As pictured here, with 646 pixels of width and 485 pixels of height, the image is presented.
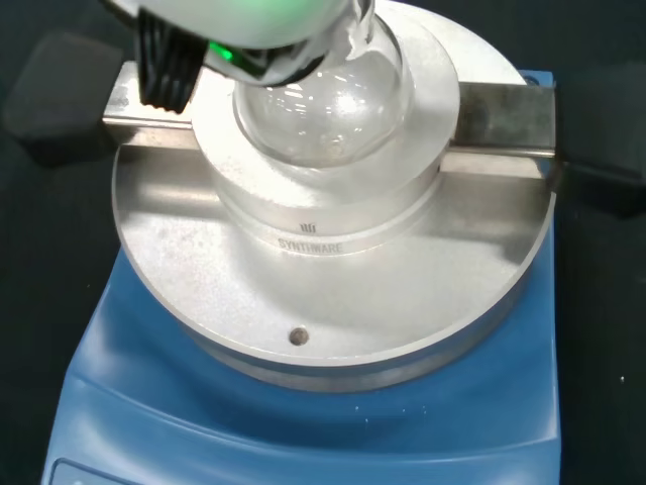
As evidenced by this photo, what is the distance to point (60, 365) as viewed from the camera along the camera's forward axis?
26.4 centimetres

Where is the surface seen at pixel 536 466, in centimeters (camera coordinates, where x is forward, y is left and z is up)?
(18.6, -6.3, -6.7)

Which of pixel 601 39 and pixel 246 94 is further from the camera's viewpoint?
pixel 601 39

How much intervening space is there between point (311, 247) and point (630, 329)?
6.19 inches

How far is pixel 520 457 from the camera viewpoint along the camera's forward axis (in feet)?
0.615

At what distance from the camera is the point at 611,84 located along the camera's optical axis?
0.589ft

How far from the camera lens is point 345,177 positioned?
17.2 cm

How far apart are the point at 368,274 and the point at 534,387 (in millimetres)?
66

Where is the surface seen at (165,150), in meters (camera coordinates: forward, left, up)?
(0.212, 0.055, 0.032)

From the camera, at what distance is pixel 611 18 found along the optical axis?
348 millimetres

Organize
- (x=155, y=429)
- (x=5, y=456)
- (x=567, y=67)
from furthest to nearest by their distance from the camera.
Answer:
(x=567, y=67) → (x=5, y=456) → (x=155, y=429)

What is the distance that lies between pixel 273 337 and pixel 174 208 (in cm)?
5.7

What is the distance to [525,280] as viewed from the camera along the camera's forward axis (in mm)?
203

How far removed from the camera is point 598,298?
26.9cm

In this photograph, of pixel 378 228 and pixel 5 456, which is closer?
pixel 378 228

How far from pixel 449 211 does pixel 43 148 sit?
129mm

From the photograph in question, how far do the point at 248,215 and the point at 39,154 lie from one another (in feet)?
0.234

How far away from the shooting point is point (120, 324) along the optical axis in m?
0.221

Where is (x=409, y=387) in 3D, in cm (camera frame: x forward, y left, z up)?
(20.2, -2.7, -4.7)

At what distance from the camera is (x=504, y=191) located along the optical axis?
0.196 m

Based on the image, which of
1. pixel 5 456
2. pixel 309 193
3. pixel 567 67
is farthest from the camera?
pixel 567 67

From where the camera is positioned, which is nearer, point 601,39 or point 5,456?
point 5,456

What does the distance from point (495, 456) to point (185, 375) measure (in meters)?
0.103
